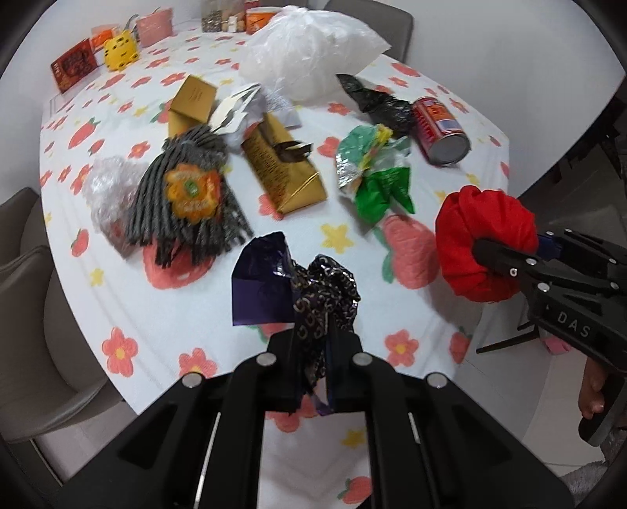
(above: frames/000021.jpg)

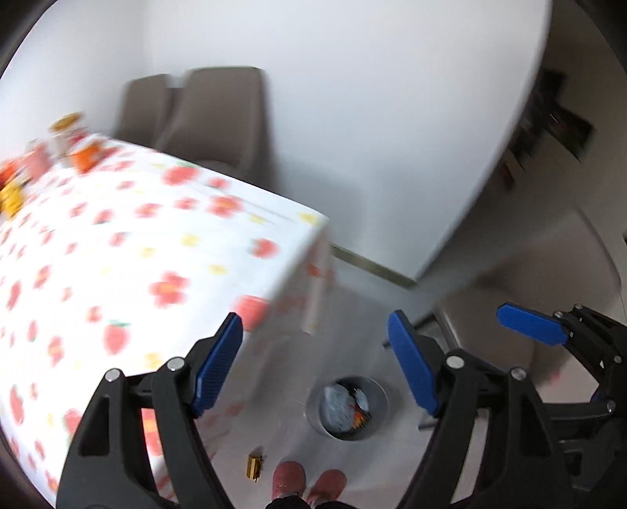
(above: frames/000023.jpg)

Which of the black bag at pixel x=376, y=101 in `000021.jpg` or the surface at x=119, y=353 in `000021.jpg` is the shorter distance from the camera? The surface at x=119, y=353 in `000021.jpg`.
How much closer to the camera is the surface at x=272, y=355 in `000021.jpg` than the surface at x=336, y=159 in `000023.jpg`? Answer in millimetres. 802 millimetres.
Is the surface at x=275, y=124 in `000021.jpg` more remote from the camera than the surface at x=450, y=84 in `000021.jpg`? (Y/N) N.
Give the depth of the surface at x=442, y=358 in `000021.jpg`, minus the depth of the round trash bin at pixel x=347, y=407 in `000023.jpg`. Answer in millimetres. -465 millimetres.
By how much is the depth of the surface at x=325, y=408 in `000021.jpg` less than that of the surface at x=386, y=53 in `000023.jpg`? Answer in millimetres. 391 millimetres.
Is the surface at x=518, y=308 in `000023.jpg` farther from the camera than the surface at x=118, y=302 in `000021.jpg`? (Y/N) N.
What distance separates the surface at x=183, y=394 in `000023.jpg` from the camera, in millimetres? ~62 millimetres.
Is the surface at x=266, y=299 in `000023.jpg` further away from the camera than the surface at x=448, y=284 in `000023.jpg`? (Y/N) N.
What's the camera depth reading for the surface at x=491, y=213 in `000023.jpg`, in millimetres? ~1806 millimetres.
